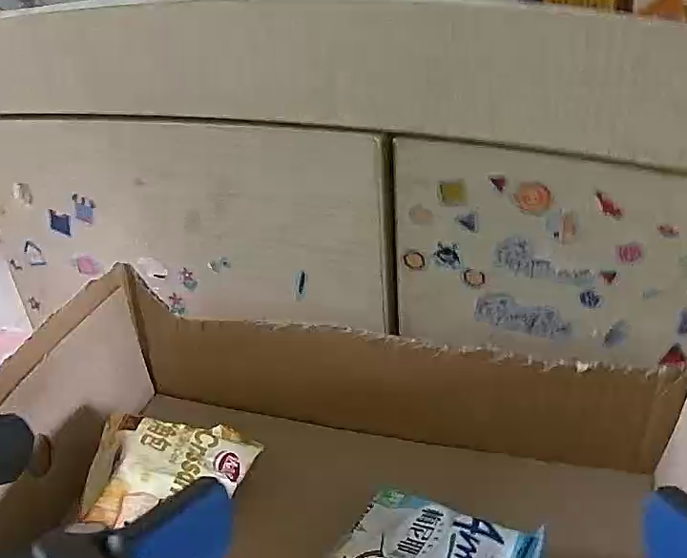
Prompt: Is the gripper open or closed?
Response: Open

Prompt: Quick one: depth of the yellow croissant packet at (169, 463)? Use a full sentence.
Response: Measured from the camera, the yellow croissant packet at (169, 463) is 27.3 cm away.

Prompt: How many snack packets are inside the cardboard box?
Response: Two packets

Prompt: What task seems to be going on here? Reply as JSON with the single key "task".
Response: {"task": "picking up or placing packaged snacks in a cardboard box"}

